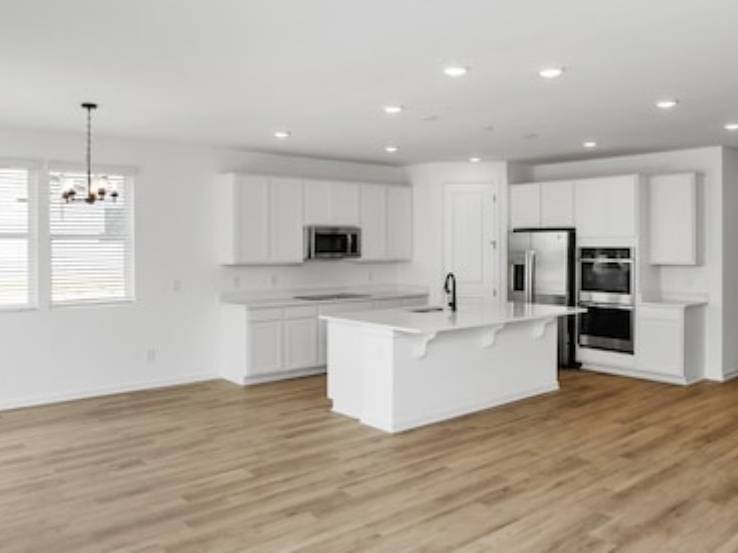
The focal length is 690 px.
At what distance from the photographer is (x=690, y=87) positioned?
440 cm

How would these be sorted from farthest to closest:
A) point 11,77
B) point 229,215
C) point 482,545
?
point 229,215
point 11,77
point 482,545

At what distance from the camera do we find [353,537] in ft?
11.7

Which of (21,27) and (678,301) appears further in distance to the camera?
(678,301)

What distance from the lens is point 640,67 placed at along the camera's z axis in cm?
392

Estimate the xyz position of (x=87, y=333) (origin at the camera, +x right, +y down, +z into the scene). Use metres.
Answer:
(-2.67, 0.53, 6.60)

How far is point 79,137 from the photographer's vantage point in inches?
253

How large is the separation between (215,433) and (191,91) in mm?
2610

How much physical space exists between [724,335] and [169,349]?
5776 millimetres

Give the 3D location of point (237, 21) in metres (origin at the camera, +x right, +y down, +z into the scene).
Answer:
(-0.60, -1.17, 3.08)

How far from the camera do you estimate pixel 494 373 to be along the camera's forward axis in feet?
20.4

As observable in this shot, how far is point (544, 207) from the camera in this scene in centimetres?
810

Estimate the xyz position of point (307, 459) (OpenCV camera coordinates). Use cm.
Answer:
(-42, 124, 480)

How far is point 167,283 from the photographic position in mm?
7084

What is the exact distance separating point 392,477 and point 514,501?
0.80 meters

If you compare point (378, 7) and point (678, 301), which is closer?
point (378, 7)

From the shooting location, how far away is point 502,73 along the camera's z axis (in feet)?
13.3

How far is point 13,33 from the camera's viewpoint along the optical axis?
10.8 feet

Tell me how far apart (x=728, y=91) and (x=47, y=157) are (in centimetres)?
563

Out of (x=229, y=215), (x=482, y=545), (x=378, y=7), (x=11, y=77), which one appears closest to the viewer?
(x=378, y=7)

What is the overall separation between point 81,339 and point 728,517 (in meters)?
5.45

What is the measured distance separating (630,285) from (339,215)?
333 centimetres

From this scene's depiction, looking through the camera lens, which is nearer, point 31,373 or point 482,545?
point 482,545
